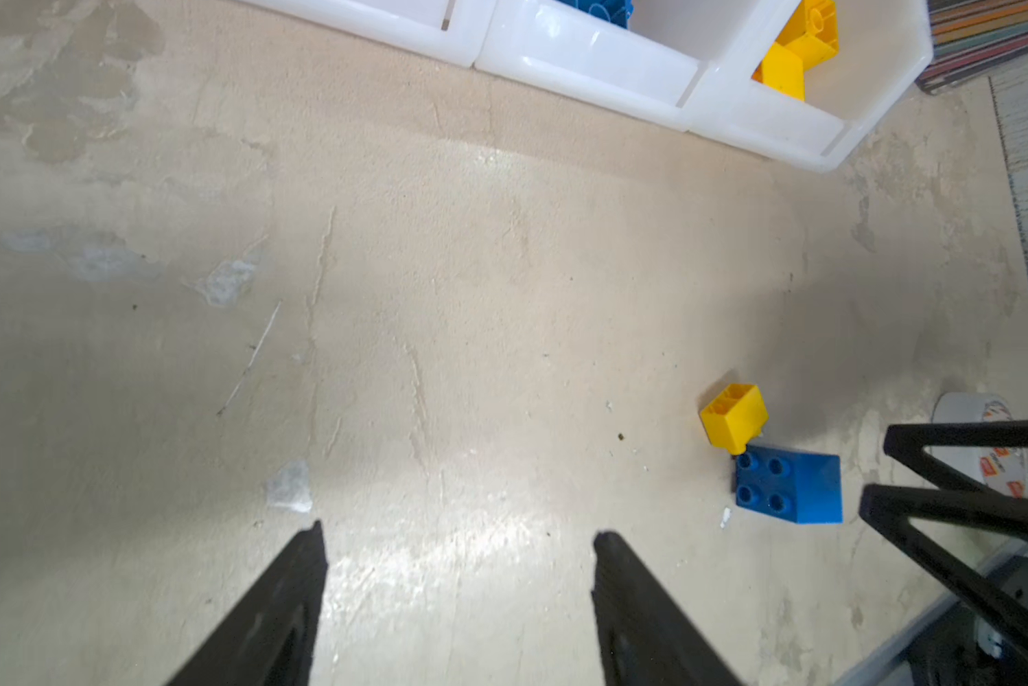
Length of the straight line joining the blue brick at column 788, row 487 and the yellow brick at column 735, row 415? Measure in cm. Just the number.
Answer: 3.9
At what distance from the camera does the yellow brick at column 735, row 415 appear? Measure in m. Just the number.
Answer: 0.239
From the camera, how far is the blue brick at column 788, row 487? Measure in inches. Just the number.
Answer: 9.1
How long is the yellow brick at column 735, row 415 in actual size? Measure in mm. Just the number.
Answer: 37
